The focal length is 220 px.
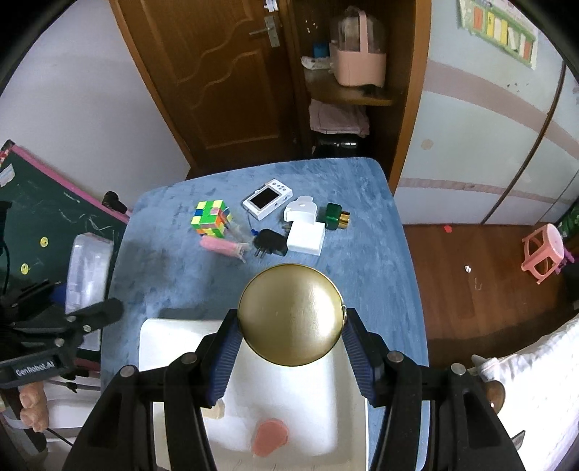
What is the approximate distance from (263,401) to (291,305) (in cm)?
26.8

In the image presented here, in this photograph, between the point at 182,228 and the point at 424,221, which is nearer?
the point at 182,228

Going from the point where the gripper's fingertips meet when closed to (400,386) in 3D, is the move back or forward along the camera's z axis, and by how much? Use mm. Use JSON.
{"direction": "back", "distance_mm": 72}

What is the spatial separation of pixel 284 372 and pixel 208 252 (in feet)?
0.833

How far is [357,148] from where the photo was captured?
91.9 cm

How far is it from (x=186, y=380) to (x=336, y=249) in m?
0.333

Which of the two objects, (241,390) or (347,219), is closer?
(241,390)

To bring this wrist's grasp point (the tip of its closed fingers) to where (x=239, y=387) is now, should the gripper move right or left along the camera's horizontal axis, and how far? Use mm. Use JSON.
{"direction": "left", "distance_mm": 82}

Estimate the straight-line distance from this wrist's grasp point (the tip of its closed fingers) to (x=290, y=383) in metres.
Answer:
0.216

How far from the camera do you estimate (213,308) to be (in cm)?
35.3

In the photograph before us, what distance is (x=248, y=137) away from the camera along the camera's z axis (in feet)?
4.153

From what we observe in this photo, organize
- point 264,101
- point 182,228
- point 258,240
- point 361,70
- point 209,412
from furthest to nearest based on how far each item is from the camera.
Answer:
point 264,101
point 361,70
point 182,228
point 258,240
point 209,412

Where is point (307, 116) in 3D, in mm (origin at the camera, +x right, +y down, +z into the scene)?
(83, -806, 1115)

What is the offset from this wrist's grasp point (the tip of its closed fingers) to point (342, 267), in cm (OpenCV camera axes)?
(7.9, -1.8, 22.7)

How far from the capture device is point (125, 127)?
0.747 metres

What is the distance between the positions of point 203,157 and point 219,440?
63.03 inches

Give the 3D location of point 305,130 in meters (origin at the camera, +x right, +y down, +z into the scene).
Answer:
(0.076, -0.757, 1.200)

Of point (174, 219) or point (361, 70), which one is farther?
point (361, 70)

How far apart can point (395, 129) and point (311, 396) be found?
0.777 m

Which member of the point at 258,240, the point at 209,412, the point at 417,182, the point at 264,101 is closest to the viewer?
the point at 209,412

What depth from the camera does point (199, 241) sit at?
0.417 metres

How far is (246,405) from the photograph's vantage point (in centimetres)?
27.7

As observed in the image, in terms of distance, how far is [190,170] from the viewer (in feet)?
4.727

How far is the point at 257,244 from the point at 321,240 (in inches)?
4.27

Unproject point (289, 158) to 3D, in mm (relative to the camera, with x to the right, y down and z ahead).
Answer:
(-23, -664, 1423)

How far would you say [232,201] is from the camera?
450mm

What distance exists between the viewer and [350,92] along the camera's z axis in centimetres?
58.0
